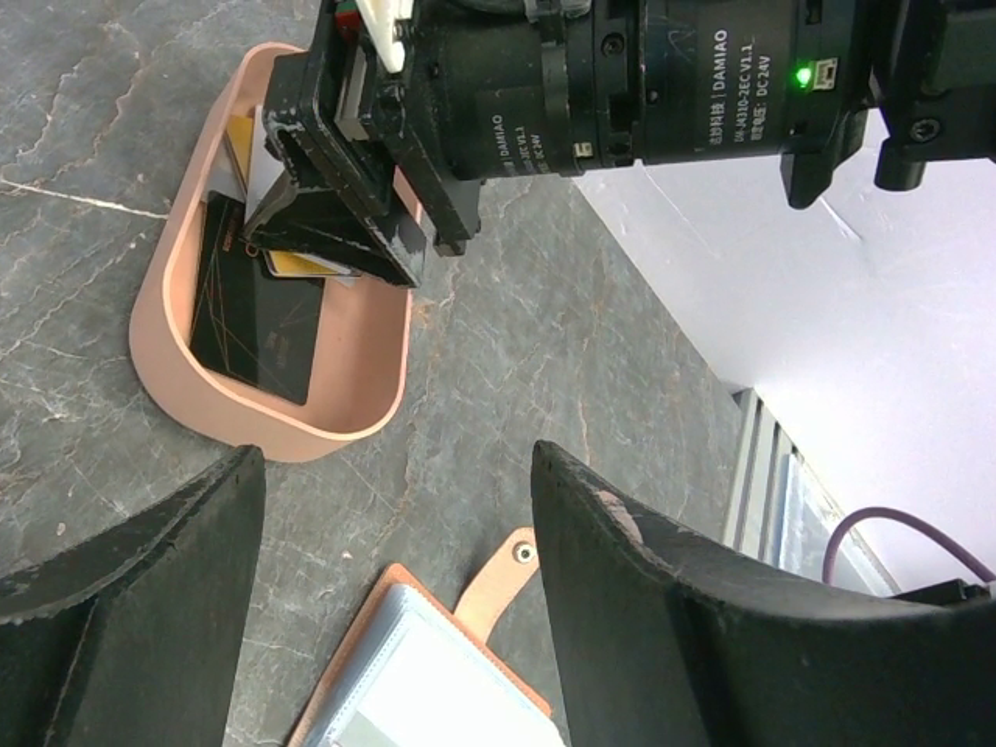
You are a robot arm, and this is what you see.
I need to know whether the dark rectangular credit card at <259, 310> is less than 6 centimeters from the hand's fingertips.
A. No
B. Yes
A
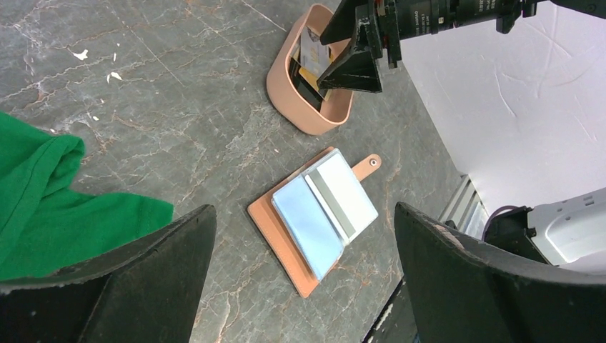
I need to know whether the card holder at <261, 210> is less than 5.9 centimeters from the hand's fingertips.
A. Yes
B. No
B
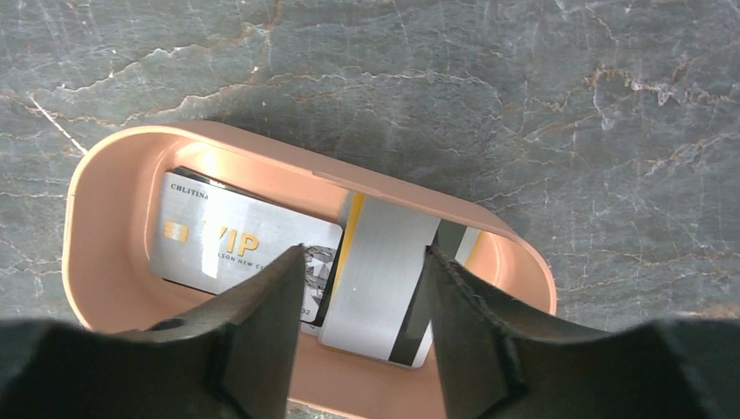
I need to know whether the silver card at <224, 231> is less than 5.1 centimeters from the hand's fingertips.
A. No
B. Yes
A
